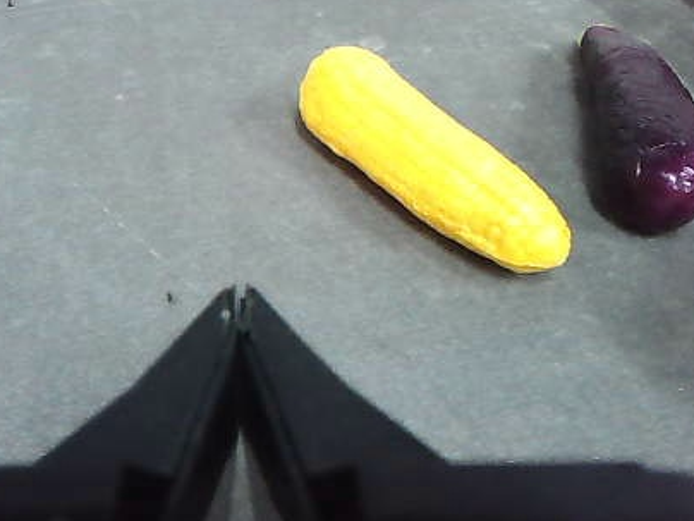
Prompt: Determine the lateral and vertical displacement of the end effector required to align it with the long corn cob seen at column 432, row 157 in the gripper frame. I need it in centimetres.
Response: right by 7.2 centimetres; down by 3.0 centimetres

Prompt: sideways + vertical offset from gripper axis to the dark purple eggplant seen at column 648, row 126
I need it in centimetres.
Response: right by 16.4 centimetres; down by 2.6 centimetres

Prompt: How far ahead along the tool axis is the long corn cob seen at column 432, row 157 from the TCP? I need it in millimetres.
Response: 158 millimetres

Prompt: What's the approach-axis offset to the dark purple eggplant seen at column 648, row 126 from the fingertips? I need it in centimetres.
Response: 18.2 centimetres

